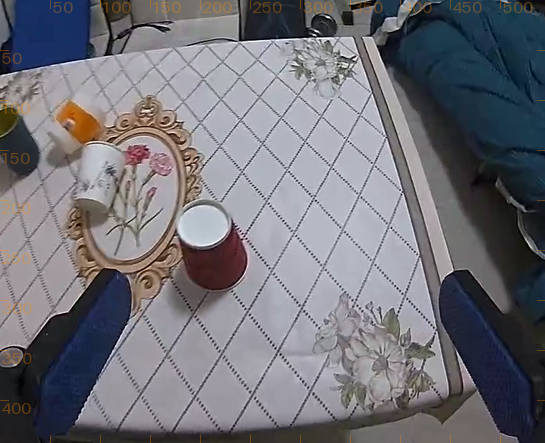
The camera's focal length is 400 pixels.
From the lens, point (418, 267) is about 55.6 cm away.
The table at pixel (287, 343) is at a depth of 50.6 cm.
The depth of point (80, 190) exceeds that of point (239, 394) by 9.1 cm.
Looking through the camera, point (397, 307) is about 52.8 cm away.
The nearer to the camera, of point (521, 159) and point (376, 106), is point (376, 106).
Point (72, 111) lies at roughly 62.0 cm from the camera.
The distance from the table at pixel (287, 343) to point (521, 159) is 100.4 cm.
